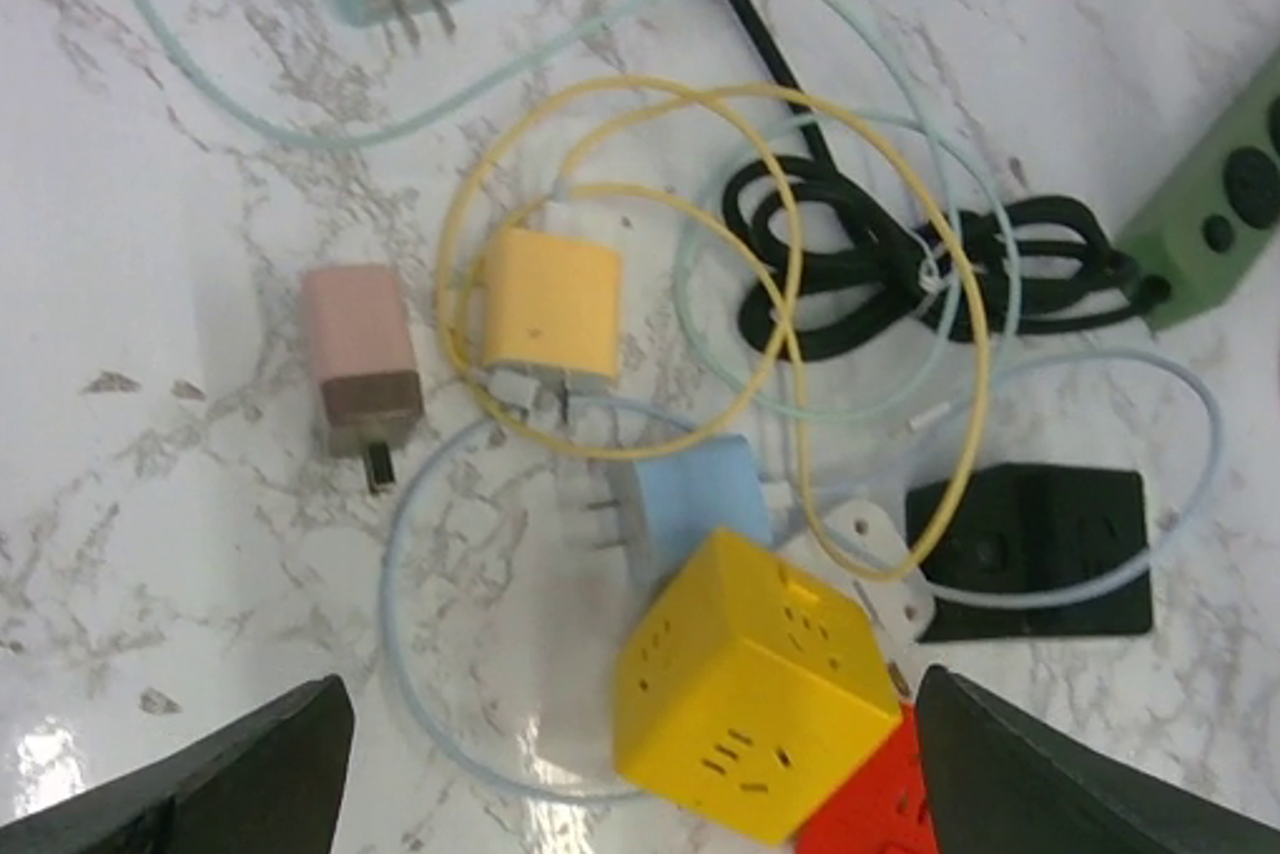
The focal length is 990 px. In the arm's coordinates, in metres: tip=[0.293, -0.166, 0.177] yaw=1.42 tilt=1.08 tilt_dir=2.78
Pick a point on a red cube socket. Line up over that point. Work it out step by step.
Red cube socket: at (892, 845)
Spot straight below the gripper: (446, 718)
Gap right in the image ≈ 0.119 m
Gap up in the image ≈ -0.038 m
Image right, in the arm's axes = (cos(yaw), sin(yaw)) = (cos(1.42), sin(1.42)) = (0.150, 0.989)
Image up, in the arm's axes = (-sin(yaw), cos(yaw)) = (-0.989, 0.150)
Move = gap right × image right + gap up × image up = 0.119 × (0.150, 0.989) + (-0.038) × (-0.989, 0.150) = (0.055, 0.112) m
Goal = tip + move = (0.293, -0.166) + (0.055, 0.112) = (0.348, -0.054) m
Length of the move = √(0.055² + 0.112²) = 0.125 m
Lined up to begin with (within 0.02 m)? 0.125 ≥ 0.02, so no
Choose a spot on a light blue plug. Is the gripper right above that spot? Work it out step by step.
Light blue plug: at (693, 503)
Spot straight below the gripper: (446, 718)
Gap right in the image ≈ 0.072 m
Gap up in the image ≈ 0.067 m
Image right, in the arm's axes = (cos(yaw), sin(yaw)) = (cos(1.42), sin(1.42)) = (0.150, 0.989)
Image up, in the arm's axes = (-sin(yaw), cos(yaw)) = (-0.989, 0.150)
Move = gap right × image right + gap up × image up = 0.072 × (0.150, 0.989) + 0.067 × (-0.989, 0.150) = (-0.055, 0.081) m
Goal = tip + move = (0.293, -0.166) + (-0.055, 0.081) = (0.238, -0.085) m
Length of the move = √((-0.055)² + 0.081²) = 0.098 m
Lined up (within 0.02 m)? 0.098 ≥ 0.02, so no
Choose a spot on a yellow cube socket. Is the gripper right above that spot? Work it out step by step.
Yellow cube socket: at (749, 691)
Spot straight below the gripper: (446, 718)
Gap right in the image ≈ 0.068 m
Gap up in the image ≈ 0.005 m
Image right, in the arm's axes = (cos(yaw), sin(yaw)) = (cos(1.42), sin(1.42)) = (0.150, 0.989)
Image up, in the arm's axes = (-sin(yaw), cos(yaw)) = (-0.989, 0.150)
Move = gap right × image right + gap up × image up = 0.068 × (0.150, 0.989) + 0.005 × (-0.989, 0.150) = (0.005, 0.068) m
Goal = tip + move = (0.293, -0.166) + (0.005, 0.068) = (0.298, -0.098) m
Length of the move = √(0.005² + 0.068²) = 0.068 m
Lined up (within 0.02 m)? 0.068 ≥ 0.02, so no
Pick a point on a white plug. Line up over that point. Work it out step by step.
White plug: at (904, 601)
Spot straight below the gripper: (446, 718)
Gap right in the image ≈ 0.161 m
Gap up in the image ≈ 0.041 m
Image right, in the arm's axes = (cos(yaw), sin(yaw)) = (cos(1.42), sin(1.42)) = (0.150, 0.989)
Image up, in the arm's axes = (-sin(yaw), cos(yaw)) = (-0.989, 0.150)
Move = gap right × image right + gap up × image up = 0.161 × (0.150, 0.989) + 0.041 × (-0.989, 0.150) = (-0.016, 0.165) m
Goal = tip + move = (0.293, -0.166) + (-0.016, 0.165) = (0.277, -0.001) m
Length of the move = √((-0.016)² + 0.165²) = 0.166 m
Lined up to begin with (within 0.02 m)? 0.166 ≥ 0.02, so no
